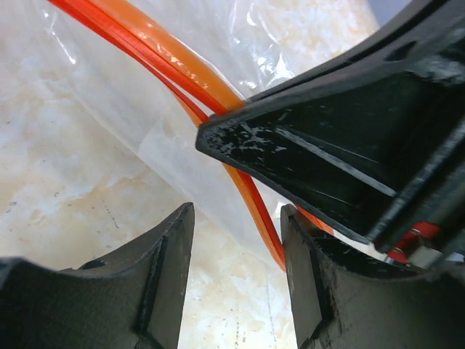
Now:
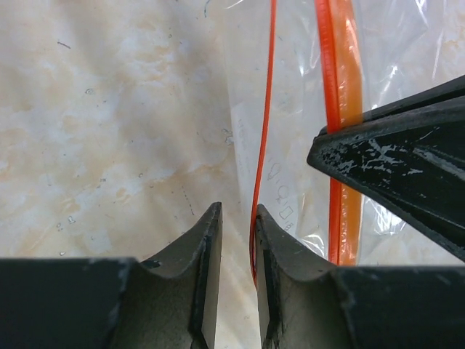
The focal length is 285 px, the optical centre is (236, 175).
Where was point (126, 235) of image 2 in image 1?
[45, 256]
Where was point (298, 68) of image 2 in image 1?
hidden
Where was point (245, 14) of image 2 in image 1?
hidden
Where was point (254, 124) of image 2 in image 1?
[172, 135]
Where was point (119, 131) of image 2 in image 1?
[28, 152]
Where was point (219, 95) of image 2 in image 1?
[134, 109]
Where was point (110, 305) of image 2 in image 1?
on the gripper
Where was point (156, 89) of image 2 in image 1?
[66, 106]
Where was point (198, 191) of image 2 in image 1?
[120, 204]
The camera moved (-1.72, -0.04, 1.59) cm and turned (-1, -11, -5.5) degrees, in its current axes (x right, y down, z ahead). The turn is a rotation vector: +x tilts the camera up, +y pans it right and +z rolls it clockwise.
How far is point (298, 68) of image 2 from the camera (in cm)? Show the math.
Same point in image 1: hidden, so can't triangulate
Depth by eye ≈ 24.0 cm
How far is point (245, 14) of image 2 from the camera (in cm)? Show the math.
Same point in image 1: hidden, so can't triangulate
Depth by eye ≈ 22.5 cm
